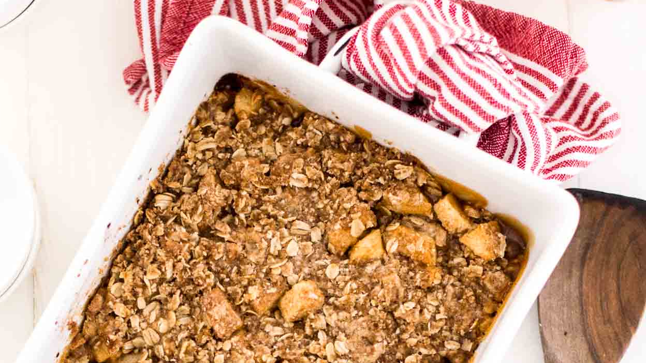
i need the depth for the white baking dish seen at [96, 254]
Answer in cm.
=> Roughly 79.6 centimetres.
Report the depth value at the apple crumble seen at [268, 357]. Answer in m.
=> Its depth is about 0.792 metres.
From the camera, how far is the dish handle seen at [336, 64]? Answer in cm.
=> The depth is 82.1 centimetres.
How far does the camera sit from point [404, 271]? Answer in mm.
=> It's 790 millimetres away.
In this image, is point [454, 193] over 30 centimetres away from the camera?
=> Yes.
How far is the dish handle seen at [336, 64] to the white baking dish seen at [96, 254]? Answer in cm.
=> Just about 17.8 centimetres.
